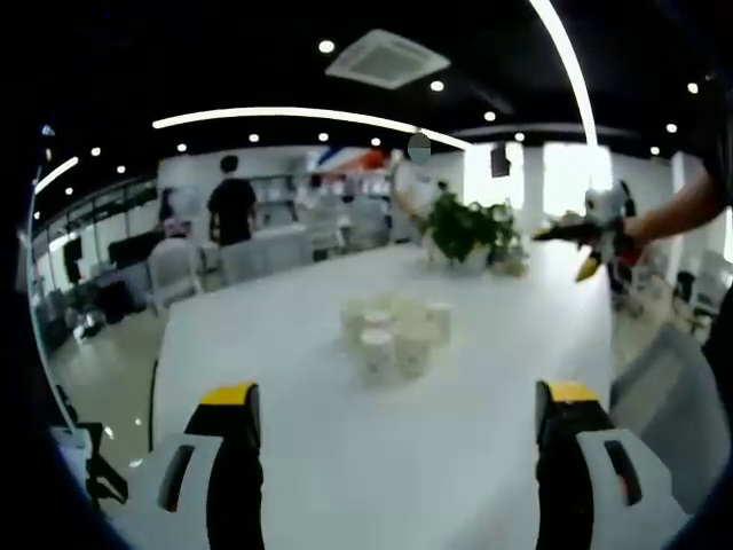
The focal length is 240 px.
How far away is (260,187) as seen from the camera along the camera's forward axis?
4.118 m

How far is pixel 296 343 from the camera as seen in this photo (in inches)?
19.81

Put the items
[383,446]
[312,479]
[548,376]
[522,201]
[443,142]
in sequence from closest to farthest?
[312,479], [383,446], [548,376], [522,201], [443,142]

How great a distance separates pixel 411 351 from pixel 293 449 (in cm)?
23.8

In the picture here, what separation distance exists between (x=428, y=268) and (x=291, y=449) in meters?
0.865

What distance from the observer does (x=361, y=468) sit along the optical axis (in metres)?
0.231

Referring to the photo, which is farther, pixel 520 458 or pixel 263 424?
pixel 263 424

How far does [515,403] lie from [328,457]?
11.17 inches

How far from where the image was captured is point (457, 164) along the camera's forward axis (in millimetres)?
5820

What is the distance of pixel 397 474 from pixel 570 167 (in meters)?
5.996

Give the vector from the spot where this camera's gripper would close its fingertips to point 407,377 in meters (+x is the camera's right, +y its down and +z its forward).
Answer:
(0.030, 0.115, 0.272)

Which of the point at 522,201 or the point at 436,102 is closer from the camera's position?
the point at 436,102

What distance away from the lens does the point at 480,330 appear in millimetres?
529

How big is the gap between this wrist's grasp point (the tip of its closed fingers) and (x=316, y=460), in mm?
228

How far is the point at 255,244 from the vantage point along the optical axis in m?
0.991

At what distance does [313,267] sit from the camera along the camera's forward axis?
1099 millimetres

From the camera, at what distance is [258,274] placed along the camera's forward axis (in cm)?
99.4

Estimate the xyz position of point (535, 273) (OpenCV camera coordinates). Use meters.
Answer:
(0.610, -0.034, 0.901)

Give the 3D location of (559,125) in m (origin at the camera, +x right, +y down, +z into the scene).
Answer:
(3.194, -2.952, 3.070)

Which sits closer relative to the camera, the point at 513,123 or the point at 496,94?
the point at 496,94

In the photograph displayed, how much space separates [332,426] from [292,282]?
2.329ft

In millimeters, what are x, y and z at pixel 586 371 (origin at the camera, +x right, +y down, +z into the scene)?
(378, 175, 332)

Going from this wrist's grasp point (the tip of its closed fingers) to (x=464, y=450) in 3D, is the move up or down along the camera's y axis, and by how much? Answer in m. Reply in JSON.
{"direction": "down", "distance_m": 0.166}

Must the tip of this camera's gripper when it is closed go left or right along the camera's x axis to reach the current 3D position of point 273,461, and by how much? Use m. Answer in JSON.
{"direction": "left", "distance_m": 0.150}

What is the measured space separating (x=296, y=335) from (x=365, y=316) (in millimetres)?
209

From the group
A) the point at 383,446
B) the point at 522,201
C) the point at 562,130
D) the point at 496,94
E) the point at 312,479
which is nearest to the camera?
the point at 312,479

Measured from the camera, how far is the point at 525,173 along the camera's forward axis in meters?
4.738
